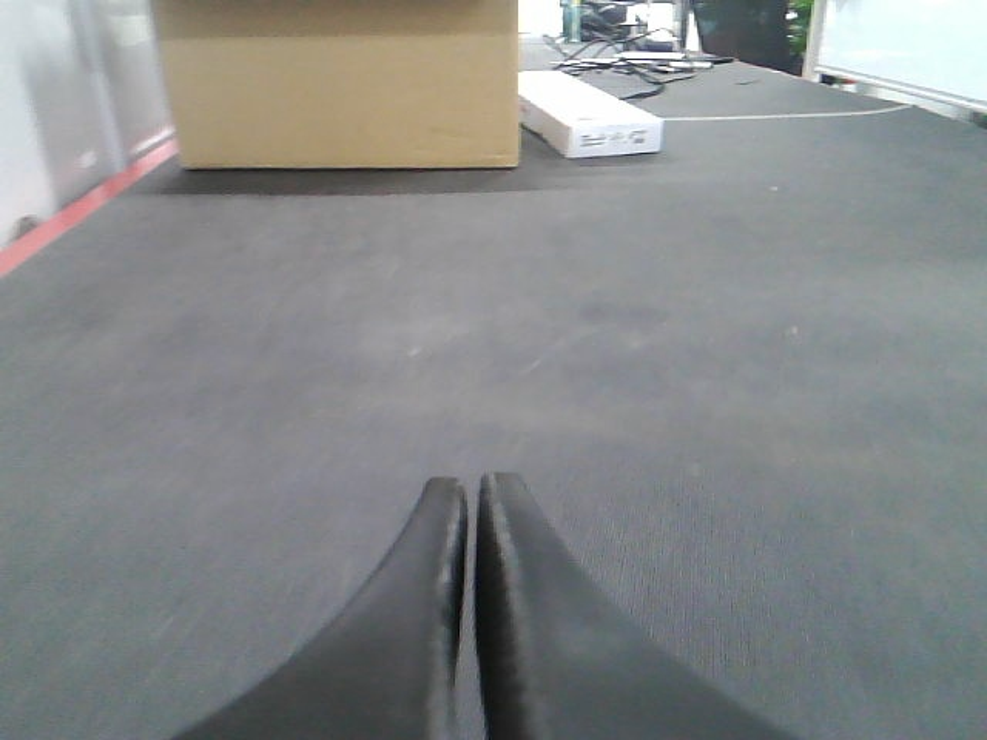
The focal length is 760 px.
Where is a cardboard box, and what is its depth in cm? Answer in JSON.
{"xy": [340, 94], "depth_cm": 98.3}
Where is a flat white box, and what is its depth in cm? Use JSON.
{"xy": [596, 119], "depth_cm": 109.7}
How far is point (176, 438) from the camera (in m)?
0.440
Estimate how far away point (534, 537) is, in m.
0.096
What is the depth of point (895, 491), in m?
0.389
